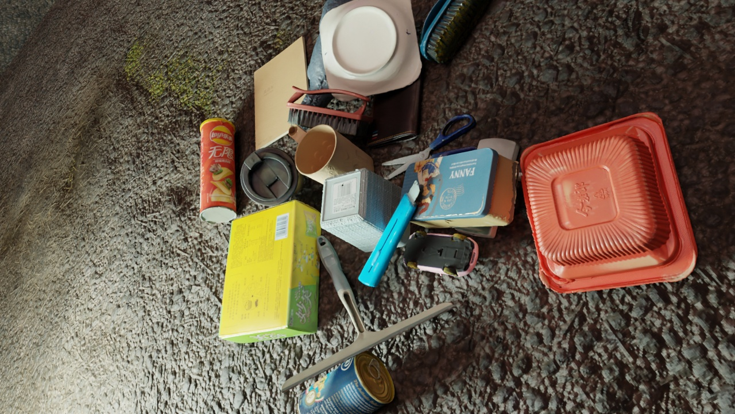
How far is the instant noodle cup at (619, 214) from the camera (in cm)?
57.7
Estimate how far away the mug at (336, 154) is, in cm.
85.0
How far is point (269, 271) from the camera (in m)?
0.83
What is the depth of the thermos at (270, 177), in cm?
87.6
